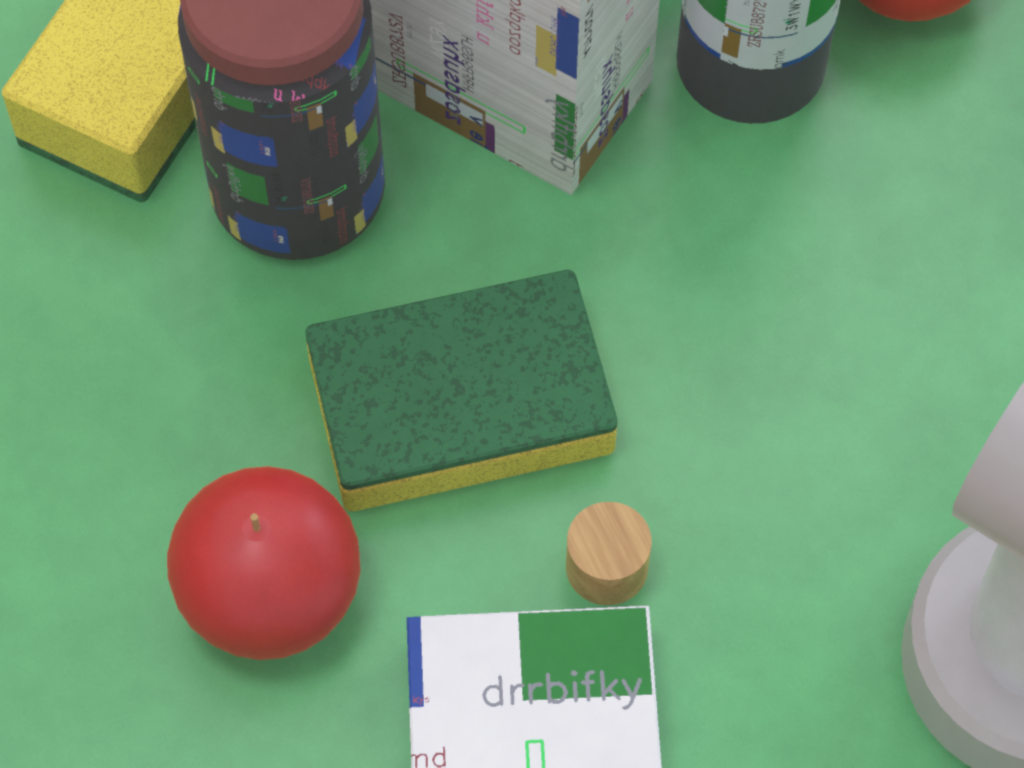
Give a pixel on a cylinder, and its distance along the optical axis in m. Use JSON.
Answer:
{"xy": [608, 553], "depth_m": 0.964}

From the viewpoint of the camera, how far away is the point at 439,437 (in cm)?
98.2

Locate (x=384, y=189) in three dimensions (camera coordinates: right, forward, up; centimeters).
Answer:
(-5.0, 105.7, 7.6)

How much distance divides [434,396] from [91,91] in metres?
0.180

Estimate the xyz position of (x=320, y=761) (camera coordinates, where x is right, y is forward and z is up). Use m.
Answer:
(-0.068, 0.956, -0.133)

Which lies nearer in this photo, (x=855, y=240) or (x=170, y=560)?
(x=170, y=560)

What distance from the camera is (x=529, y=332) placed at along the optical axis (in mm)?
1001

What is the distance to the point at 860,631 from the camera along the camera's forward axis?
3.209 ft

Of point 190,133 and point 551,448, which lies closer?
point 551,448

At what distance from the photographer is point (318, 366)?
99.4 cm

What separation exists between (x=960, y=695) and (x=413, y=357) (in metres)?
0.232

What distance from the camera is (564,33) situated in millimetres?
958

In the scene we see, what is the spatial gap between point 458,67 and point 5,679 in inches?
11.09

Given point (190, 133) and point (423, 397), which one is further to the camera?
point (190, 133)

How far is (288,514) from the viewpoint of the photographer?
36.66 inches

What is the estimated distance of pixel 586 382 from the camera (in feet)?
3.254

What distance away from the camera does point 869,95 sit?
107.6cm

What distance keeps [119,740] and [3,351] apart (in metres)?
0.163
